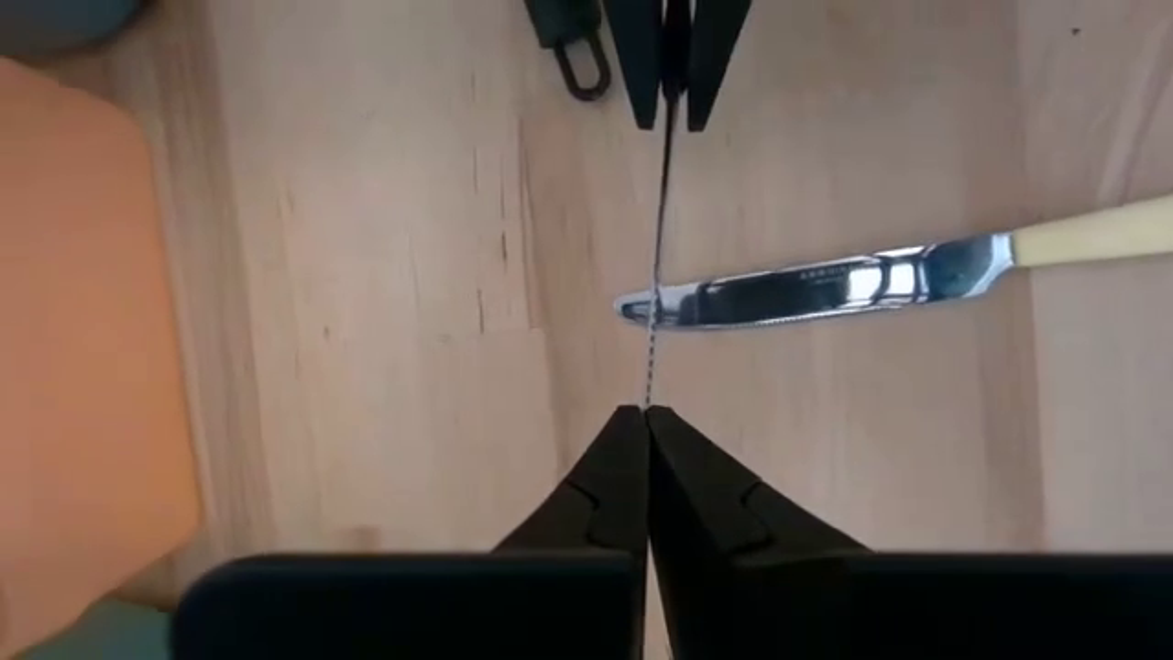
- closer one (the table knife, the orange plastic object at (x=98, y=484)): table knife
